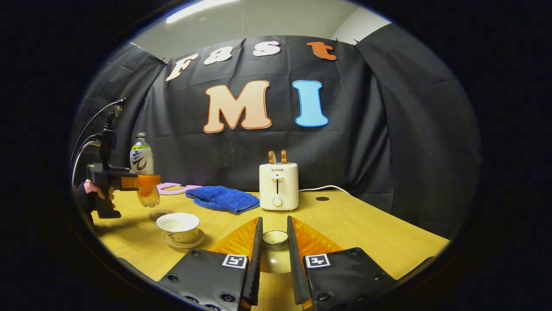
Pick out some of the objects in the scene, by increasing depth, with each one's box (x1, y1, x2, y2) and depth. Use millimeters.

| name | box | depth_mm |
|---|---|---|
| white bowl | [156, 213, 200, 243] | 193 |
| white saucer | [161, 229, 205, 248] | 196 |
| white toaster | [259, 163, 299, 210] | 425 |
| blue towel | [185, 186, 260, 214] | 464 |
| black curtain | [133, 36, 393, 212] | 641 |
| blue letter | [292, 80, 329, 127] | 659 |
| orange letter | [204, 80, 271, 133] | 675 |

